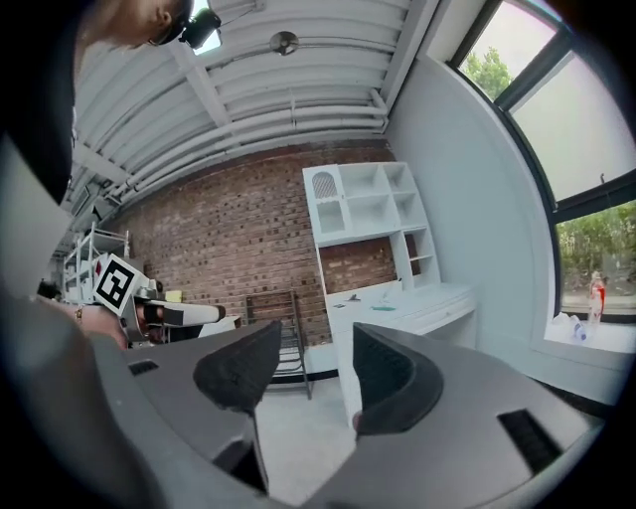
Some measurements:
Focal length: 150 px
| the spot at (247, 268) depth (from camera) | 138 cm |
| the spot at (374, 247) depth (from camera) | 144 cm |
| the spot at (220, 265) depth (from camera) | 138 cm |
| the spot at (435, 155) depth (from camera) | 97 cm |
